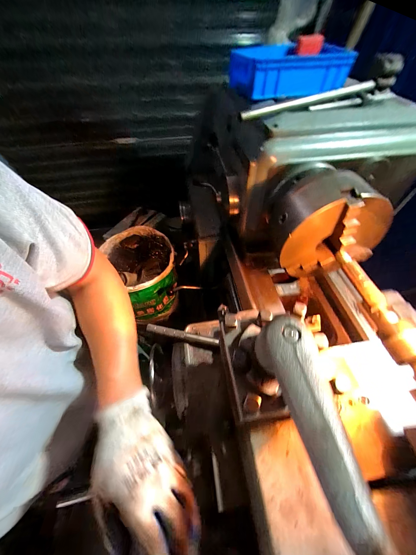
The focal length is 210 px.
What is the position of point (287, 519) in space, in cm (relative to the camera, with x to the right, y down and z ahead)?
(9.9, 30.2, 26.4)

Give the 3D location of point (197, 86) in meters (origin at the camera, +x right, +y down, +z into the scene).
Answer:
(-0.069, -1.252, 1.393)

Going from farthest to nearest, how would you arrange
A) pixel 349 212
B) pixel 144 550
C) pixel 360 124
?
pixel 360 124 > pixel 349 212 > pixel 144 550

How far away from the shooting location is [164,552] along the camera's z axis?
20.9cm

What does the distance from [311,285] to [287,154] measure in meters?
0.428

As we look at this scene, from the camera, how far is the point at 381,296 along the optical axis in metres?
0.390

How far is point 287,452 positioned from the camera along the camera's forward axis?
304 millimetres

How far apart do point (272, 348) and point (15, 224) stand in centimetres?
27.4

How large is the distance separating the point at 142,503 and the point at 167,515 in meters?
0.032

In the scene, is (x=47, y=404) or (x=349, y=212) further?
(x=349, y=212)

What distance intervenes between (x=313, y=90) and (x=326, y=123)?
0.520 ft

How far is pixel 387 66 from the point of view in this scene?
0.508 meters

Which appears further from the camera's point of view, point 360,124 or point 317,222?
point 360,124

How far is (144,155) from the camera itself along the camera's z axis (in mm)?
1495

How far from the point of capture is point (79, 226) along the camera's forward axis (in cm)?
29.2

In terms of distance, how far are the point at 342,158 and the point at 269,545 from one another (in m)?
0.703

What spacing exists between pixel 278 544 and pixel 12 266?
1.380ft

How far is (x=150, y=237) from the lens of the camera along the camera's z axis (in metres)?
1.142

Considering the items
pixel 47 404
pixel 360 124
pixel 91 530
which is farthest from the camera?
pixel 91 530

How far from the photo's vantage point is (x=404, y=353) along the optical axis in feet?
1.071

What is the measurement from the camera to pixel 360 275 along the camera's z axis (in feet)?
1.358

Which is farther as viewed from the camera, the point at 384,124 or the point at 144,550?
the point at 384,124

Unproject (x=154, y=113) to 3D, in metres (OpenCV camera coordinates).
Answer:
(-0.350, -1.080, 1.397)
